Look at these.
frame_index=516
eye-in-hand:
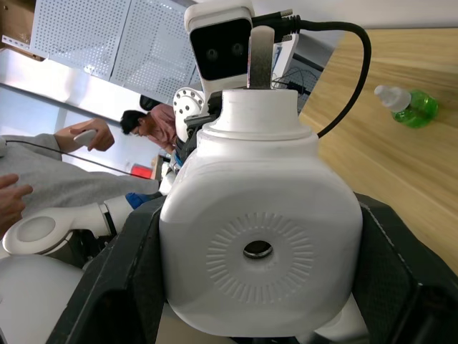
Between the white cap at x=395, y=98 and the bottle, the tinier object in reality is the white cap.
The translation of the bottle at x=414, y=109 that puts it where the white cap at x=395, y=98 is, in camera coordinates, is 27 mm left, 12 mm up and 6 mm back.
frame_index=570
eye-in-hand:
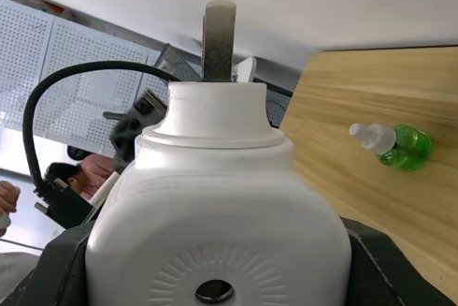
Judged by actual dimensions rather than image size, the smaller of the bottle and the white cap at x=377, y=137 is the white cap.
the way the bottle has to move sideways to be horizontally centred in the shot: left.
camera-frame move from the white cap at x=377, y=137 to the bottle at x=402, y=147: 27 mm right, 8 mm down and 4 mm forward
